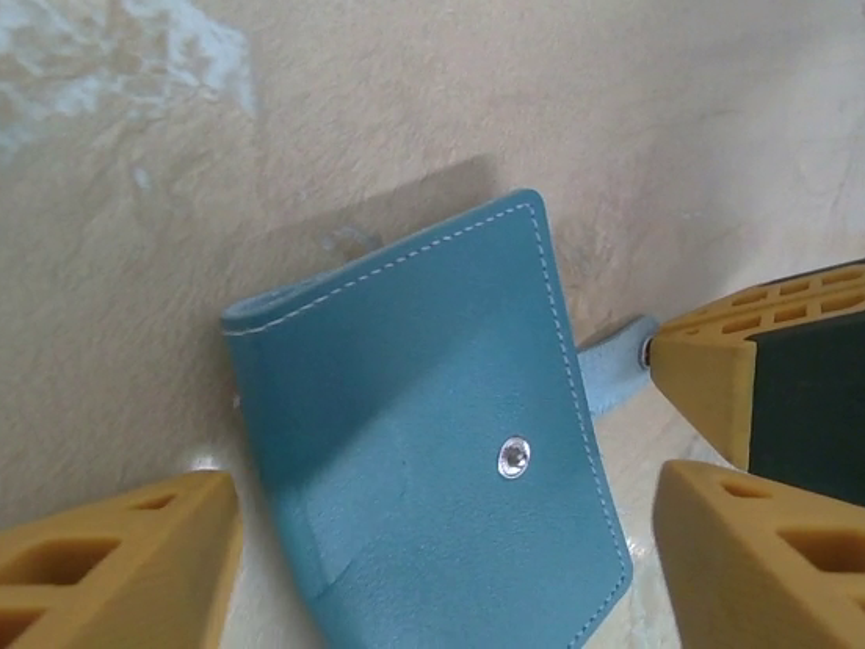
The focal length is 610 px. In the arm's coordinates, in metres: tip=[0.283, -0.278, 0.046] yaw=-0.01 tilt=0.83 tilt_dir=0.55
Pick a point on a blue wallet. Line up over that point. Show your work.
Blue wallet: at (409, 386)
Spot straight below the gripper: (375, 461)
Gap right in the image ≈ 0.007 m
Gap up in the image ≈ 0.012 m
Image right, in the arm's axes = (cos(yaw), sin(yaw)) = (cos(-0.01), sin(-0.01)) = (1.000, -0.010)
Image up, in the arm's axes = (-sin(yaw), cos(yaw)) = (0.010, 1.000)
Move = gap right × image right + gap up × image up = 0.007 × (1.000, -0.010) + 0.012 × (0.010, 1.000) = (0.007, 0.012) m
Target = tip + move = (0.283, -0.278) + (0.007, 0.012) = (0.290, -0.266) m
Distance to move = √(0.007² + 0.012²) = 0.014 m
Already lined up (within 0.02 m)? 0.014 < 0.02, so yes
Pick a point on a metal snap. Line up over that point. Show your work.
Metal snap: at (514, 453)
Spot straight below the gripper: (375, 461)
Gap right in the image ≈ 0.035 m
Gap up in the image ≈ -0.007 m
Image right, in the arm's axes = (cos(yaw), sin(yaw)) = (cos(-0.01), sin(-0.01)) = (1.000, -0.010)
Image up, in the arm's axes = (-sin(yaw), cos(yaw)) = (0.010, 1.000)
Move = gap right × image right + gap up × image up = 0.035 × (1.000, -0.010) + (-0.007) × (0.010, 1.000) = (0.035, -0.007) m
Target = tip + move = (0.283, -0.278) + (0.035, -0.007) = (0.318, -0.285) m
Distance to move = √(0.035² + (-0.007)²) = 0.036 m
Already lined up (within 0.02 m)? 0.036 ≥ 0.02, so no
